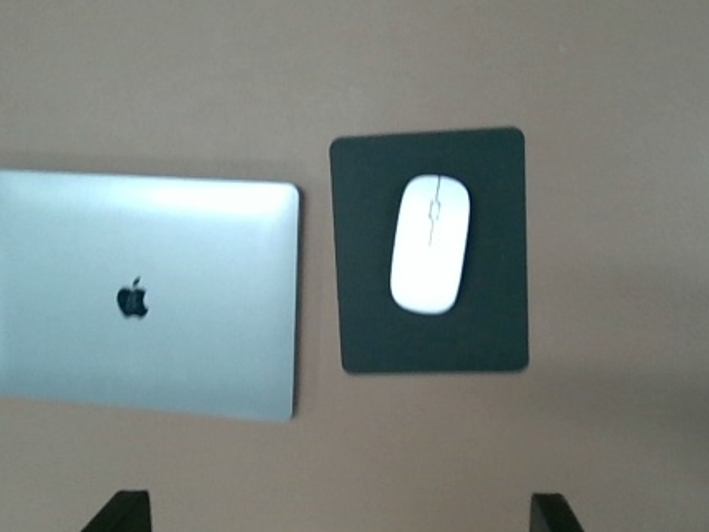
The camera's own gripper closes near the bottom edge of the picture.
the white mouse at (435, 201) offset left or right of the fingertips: Right: 2.2 inches.
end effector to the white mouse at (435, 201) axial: 14.8 inches.
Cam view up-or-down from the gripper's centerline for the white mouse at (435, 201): Up.
